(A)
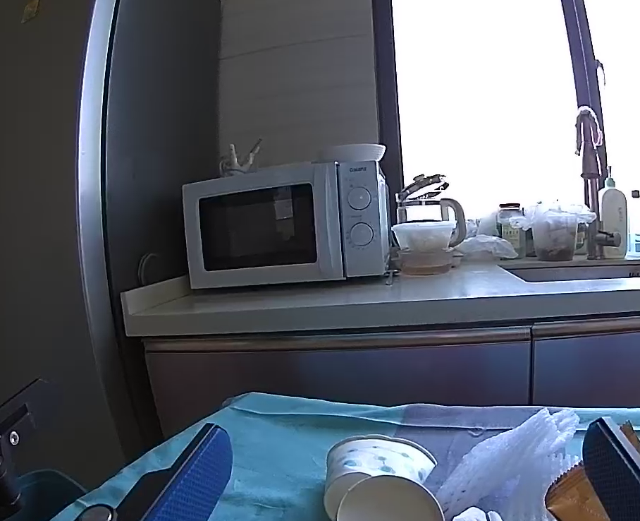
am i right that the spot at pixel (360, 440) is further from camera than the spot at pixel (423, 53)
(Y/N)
N
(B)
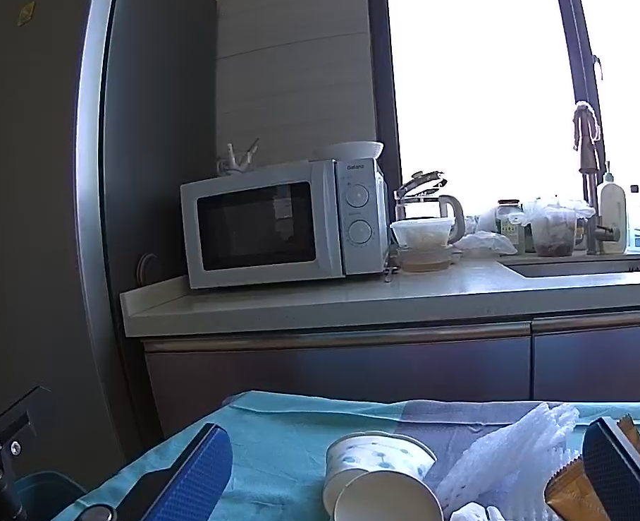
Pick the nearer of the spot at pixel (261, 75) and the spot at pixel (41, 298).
the spot at pixel (41, 298)
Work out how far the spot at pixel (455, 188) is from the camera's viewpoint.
approximately 130.6 centimetres
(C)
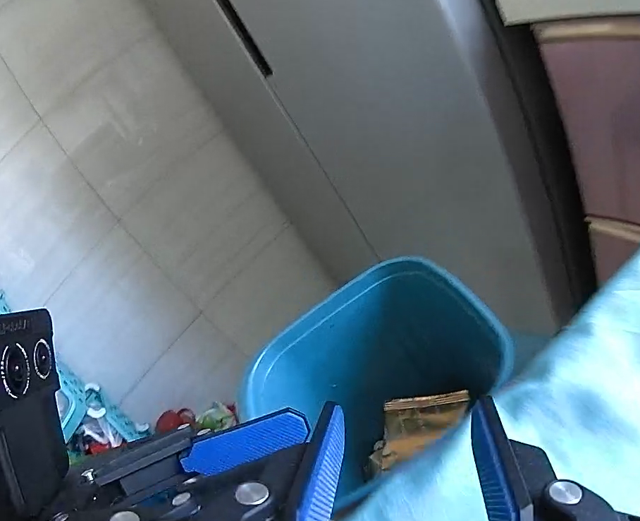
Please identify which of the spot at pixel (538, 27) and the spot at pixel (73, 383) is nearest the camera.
the spot at pixel (538, 27)
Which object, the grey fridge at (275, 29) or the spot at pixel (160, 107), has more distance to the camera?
the spot at pixel (160, 107)
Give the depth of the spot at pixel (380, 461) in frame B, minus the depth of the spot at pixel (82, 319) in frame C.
-91.0 centimetres
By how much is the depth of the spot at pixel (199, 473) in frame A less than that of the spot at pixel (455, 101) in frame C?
43.3 centimetres
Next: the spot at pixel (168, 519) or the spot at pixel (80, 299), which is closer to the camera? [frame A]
the spot at pixel (168, 519)
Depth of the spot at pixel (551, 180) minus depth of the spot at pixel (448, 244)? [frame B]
approximately 25.1 centimetres
